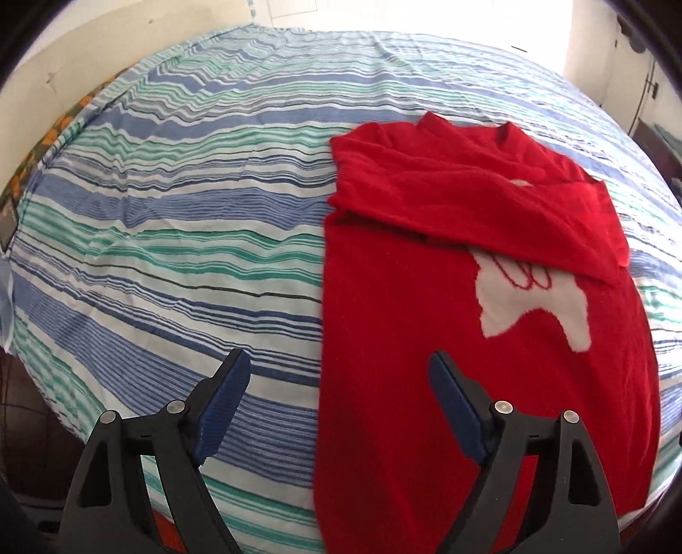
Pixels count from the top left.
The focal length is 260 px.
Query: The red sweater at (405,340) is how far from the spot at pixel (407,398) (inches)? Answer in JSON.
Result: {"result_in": 1.4}
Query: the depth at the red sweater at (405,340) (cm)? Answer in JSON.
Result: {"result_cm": 15.8}
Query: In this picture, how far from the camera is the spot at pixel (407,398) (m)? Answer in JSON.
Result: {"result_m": 0.137}
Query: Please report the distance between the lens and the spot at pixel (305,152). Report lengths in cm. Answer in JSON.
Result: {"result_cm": 28.1}
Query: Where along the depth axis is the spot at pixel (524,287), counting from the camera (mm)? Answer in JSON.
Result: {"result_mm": 167}
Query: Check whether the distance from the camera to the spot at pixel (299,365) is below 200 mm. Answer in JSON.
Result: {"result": true}
